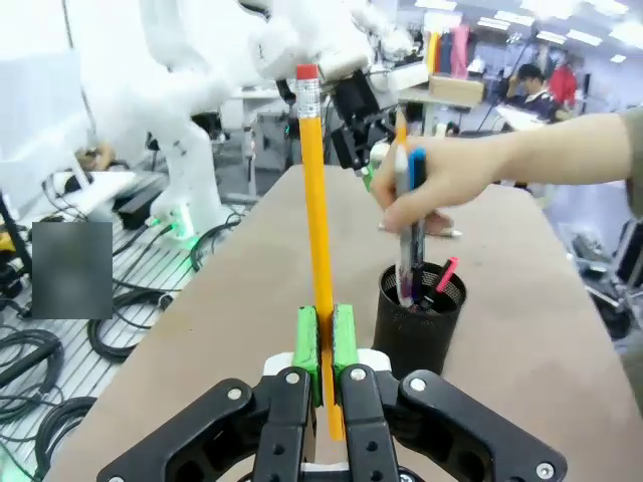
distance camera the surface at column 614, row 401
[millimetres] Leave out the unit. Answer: 289
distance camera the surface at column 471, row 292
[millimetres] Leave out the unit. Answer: 467
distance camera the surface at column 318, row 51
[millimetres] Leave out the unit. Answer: 476
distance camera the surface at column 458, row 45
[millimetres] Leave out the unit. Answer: 3159
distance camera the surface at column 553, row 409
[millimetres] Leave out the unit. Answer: 298
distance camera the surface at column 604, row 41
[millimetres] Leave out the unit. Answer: 3510
